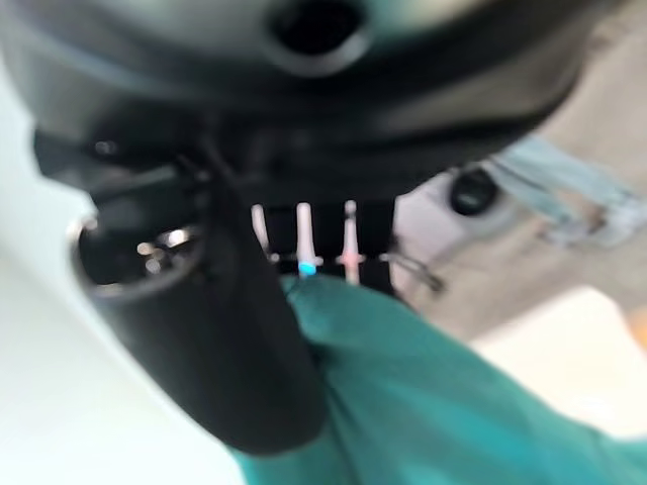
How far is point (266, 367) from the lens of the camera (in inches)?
2.47

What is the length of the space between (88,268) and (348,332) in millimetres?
66

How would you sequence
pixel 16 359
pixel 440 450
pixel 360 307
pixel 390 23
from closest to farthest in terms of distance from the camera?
pixel 390 23 < pixel 440 450 < pixel 360 307 < pixel 16 359

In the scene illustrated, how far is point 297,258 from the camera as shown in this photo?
14.3cm

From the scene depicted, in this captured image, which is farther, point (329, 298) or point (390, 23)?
point (329, 298)

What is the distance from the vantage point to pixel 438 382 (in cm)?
8.4

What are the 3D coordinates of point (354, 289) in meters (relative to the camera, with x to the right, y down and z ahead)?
(0.011, 0.013, 0.110)

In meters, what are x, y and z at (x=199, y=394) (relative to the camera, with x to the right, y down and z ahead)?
(-0.025, 0.029, 0.061)

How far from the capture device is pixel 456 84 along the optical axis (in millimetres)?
46

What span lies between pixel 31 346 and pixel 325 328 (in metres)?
1.35

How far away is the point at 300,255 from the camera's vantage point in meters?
0.14

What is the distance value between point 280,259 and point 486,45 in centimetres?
11.6

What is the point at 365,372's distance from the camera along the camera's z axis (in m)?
0.08

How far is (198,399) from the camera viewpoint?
62mm

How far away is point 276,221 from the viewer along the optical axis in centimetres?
13.8

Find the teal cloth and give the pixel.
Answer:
(425, 405)

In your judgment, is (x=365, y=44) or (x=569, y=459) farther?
(x=569, y=459)

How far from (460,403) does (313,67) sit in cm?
8.4
